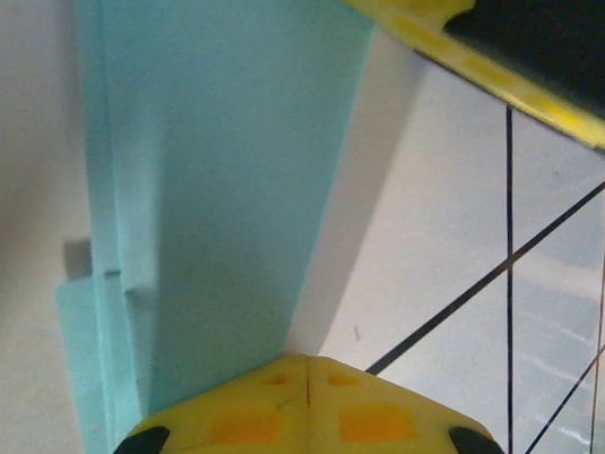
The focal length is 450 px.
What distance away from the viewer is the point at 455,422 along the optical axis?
66 mm

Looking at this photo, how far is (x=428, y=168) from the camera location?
114 millimetres

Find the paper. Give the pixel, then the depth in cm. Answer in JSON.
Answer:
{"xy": [218, 169], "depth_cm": 7.5}

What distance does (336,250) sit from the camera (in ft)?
0.319

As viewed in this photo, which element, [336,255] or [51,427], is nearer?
[51,427]

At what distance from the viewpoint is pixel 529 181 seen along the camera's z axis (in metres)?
0.154

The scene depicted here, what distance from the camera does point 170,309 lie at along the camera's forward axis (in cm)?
7.4

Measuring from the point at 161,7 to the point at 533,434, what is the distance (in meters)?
0.222

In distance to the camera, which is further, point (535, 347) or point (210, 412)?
point (535, 347)

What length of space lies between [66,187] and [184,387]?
4.0cm

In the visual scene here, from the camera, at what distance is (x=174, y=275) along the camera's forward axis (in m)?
0.073

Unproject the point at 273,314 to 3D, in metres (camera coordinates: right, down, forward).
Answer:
(-0.006, 0.017, 0.089)

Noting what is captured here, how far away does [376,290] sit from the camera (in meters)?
0.109

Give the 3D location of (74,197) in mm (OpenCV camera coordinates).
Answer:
(-32, -4, 61)

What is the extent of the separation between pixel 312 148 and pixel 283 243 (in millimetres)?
19

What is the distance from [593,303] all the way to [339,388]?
0.205 metres

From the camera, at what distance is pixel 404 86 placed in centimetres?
10.2

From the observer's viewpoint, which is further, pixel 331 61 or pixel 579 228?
pixel 579 228
